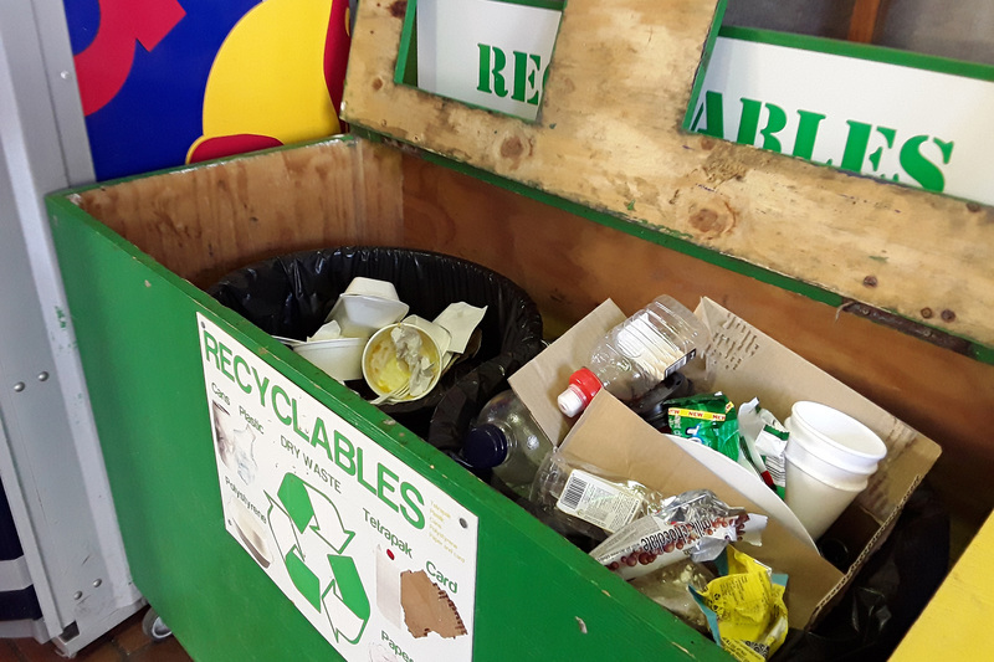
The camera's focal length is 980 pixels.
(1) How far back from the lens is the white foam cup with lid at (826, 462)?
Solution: 91.1 cm
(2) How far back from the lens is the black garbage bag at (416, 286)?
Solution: 131.3 cm
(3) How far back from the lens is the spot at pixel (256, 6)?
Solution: 125.0 cm
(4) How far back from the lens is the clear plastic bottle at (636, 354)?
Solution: 102.3 cm
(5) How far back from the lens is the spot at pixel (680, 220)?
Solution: 102.7 cm
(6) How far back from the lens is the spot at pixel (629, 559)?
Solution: 79.6 cm
